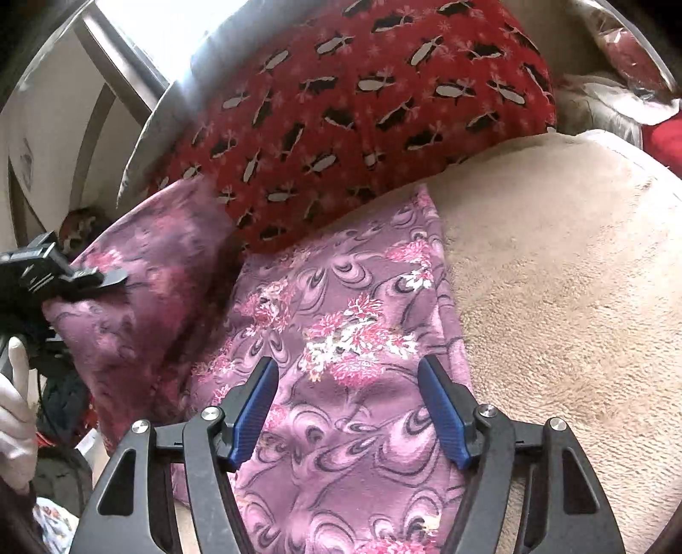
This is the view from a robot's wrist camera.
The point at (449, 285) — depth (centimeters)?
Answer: 14.4
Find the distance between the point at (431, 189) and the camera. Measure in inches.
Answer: 9.6
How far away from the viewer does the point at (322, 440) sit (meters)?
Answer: 0.121
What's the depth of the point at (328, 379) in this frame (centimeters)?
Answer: 14.3
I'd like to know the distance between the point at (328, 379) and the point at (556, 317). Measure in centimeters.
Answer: 12.4
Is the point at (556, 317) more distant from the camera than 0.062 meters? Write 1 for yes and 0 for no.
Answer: 1
